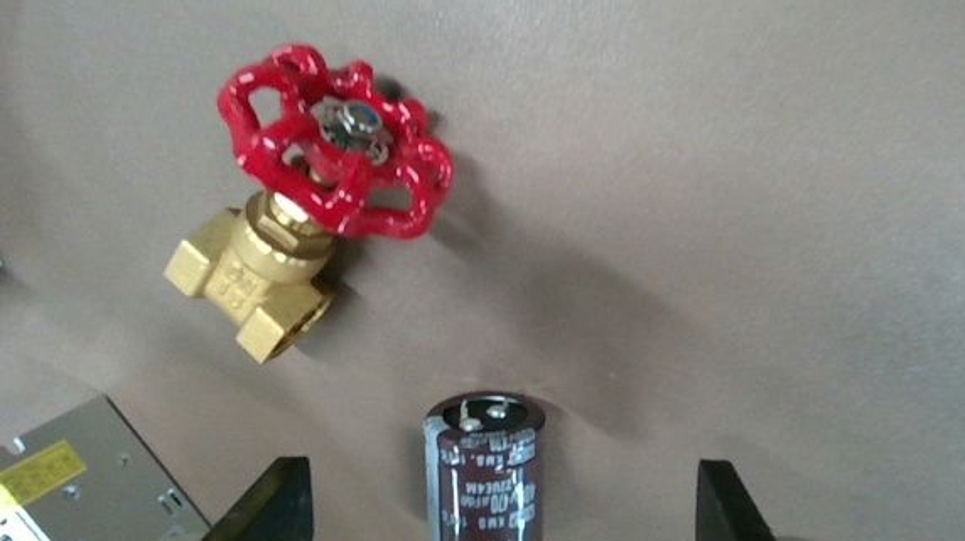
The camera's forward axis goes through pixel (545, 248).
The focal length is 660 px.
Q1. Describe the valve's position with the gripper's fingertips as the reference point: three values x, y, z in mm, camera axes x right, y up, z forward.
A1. (-31, 82, -31)

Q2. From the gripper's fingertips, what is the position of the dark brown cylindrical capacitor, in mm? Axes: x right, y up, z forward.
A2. (-4, 11, -10)

